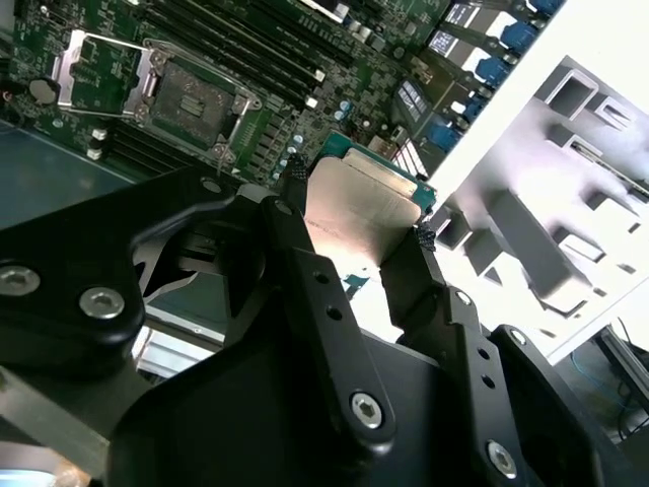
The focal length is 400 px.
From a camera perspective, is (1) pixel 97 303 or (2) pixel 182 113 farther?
(2) pixel 182 113

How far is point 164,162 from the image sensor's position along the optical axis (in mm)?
368

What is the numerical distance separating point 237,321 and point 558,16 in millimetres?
184

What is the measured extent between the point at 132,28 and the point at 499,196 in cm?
35.7

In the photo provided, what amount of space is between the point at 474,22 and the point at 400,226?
24.5 centimetres

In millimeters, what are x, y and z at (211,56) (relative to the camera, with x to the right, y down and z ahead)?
(-89, -148, 319)

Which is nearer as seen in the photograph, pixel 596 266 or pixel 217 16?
pixel 217 16

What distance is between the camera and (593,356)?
1.723 metres

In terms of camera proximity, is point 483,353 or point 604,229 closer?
point 483,353

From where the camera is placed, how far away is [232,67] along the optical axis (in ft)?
1.063

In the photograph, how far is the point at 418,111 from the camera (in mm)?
258

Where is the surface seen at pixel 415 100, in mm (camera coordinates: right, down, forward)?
(63, -96, 273)

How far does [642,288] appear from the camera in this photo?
468mm

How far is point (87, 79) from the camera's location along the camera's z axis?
1.087 ft

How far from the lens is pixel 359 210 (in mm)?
145

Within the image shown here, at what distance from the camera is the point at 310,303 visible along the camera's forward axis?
7.7 cm

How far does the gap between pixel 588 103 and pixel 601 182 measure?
9.0 centimetres
